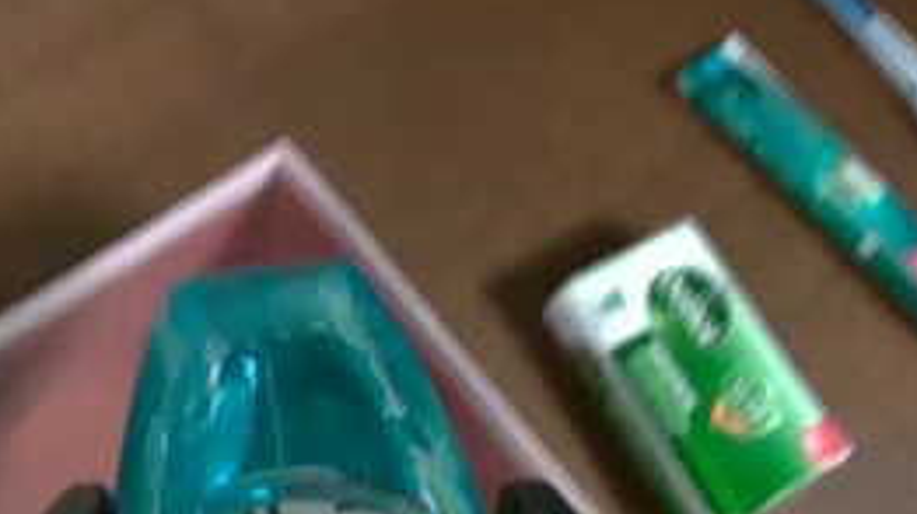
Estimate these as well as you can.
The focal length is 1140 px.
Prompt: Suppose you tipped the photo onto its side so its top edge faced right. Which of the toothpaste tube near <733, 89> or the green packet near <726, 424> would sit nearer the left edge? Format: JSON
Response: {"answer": "the green packet"}

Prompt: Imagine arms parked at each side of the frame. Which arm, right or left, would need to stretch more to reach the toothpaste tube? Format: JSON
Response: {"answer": "left"}

